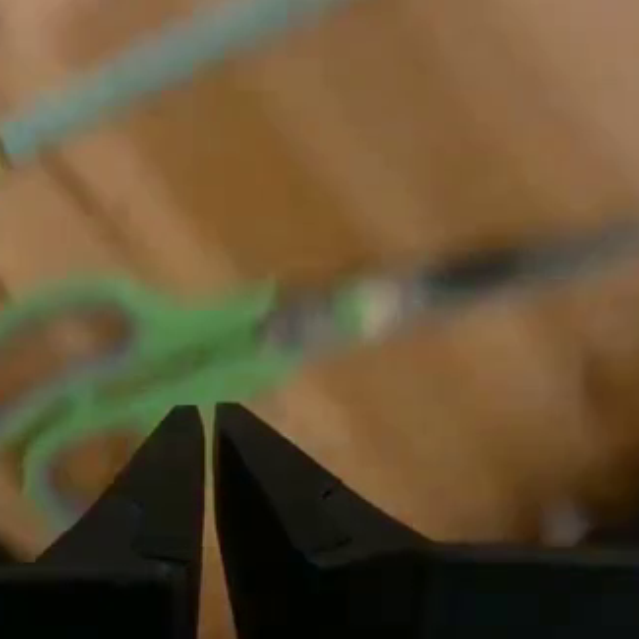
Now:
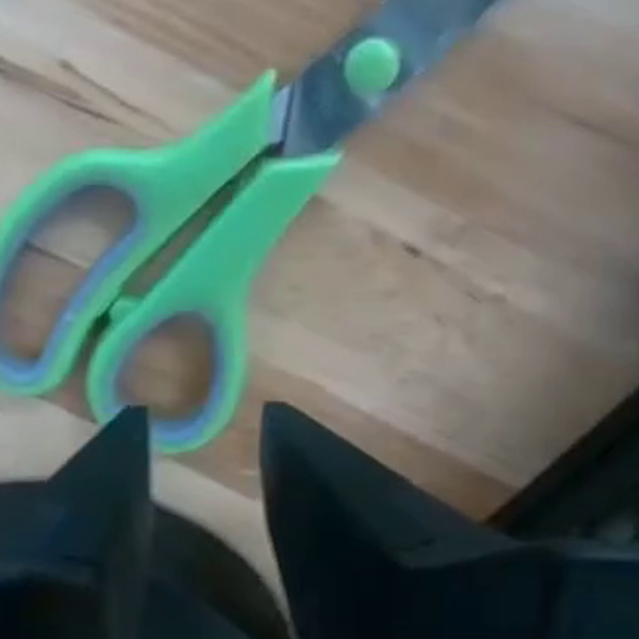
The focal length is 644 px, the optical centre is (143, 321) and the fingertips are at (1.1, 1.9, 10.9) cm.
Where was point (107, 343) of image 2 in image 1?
[58, 430]
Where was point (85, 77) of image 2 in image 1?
[135, 224]
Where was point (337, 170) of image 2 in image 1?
[289, 379]
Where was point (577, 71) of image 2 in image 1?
[483, 378]
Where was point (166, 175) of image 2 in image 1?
[164, 325]
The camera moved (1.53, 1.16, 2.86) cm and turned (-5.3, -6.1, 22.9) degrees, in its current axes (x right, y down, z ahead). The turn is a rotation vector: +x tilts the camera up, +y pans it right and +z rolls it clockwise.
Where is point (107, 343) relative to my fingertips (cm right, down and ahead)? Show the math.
Match in image 1: (58, 430)
Lens distortion: small
Corrected for the turn = (58, 430) rotated by (5.3, 6.1, -22.9) degrees = (162, 381)
Shift in x = 162 − 107 = 55 px
Pixels from centre = 162 − 143 = 19 px
Depth = (focal length × move right − pixels from centre × move ahead) ÷ shift = (644 × 1.53 − 19 × 2.86) ÷ 55 = (985.32 − 54.34) ÷ 55 = 930.98 ÷ 55 = 16.9 cm
Right of the camera = (x − centre x) × depth ÷ focal length = (107 − 143) × 16.9 ÷ 644 = -0.9 cm
Down from the camera = (y − centre y) × depth ÷ focal length = (343 − 321) × 16.9 ÷ 644 = 0.6 cm
From the fingertips = (right, down, depth) − fingertips = (-0.9, 0.6, 16.9) − (1.1, 1.9, 10.9) = (-2.0, -1.3, 6.0) cm
If I closed now, would that point be between the fingertips? no
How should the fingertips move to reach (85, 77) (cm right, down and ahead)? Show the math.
Match in image 1: (135, 224)
Lens distortion: small
Corrected for the turn = (135, 224) rotated by (5.3, 6.1, -22.9) degrees = (153, 161)
Shift in y = 161 − 77 = 84 px
Pixels from centre = 161 − 321 = -160 px
Depth = (focal length × move down − pixels from centre × move ahead) ÷ shift = (644 × 1.16 − (-160) × 2.86) ÷ 84 = (747.04 − (-457.6)) ÷ 84 = 1204.64 ÷ 84 = 14.3 cm
Right of the camera = (x − centre x) × depth ÷ focal length = (85 − 143) × 14.3 ÷ 644 = -1.3 cm
Down from the camera = (y − centre y) × depth ÷ focal length = (77 − 321) × 14.3 ÷ 644 = -5.4 cm
From the fingertips = (right, down, depth) − fingertips = (-1.3, -5.4, 14.3) − (1.1, 1.9, 10.9) = (-2.4, -7.3, 3.4) cm
If I closed now, would that point be between the fingertips? no
